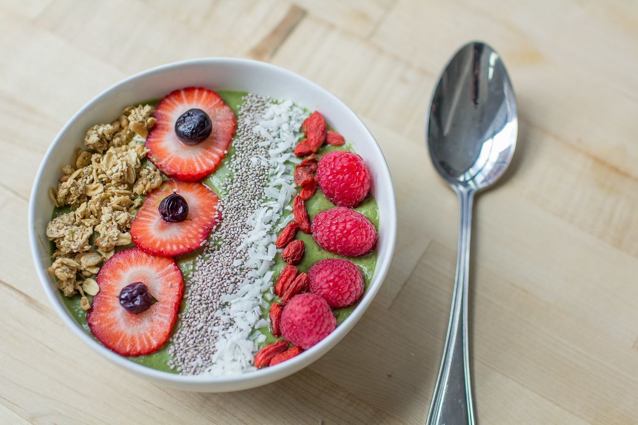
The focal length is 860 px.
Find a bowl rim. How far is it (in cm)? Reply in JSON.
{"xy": [211, 378], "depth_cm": 30.2}
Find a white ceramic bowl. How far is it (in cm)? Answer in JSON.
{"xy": [212, 81], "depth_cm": 36.5}
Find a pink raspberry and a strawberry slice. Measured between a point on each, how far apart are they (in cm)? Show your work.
Pink raspberry: pixel (344, 231), depth ≈ 32.8 cm
Strawberry slice: pixel (131, 323), depth ≈ 32.0 cm
Difference in the image plane ≈ 8.7 cm
Depth difference = 32.8 − 32.0 = 0.8 cm
Straight-line distance = √(difference in the image plane² + depth difference²) = √(8.7² + 0.8²) = 8.7 cm
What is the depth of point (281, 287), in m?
0.327
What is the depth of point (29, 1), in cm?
42.0
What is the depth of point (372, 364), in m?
0.355
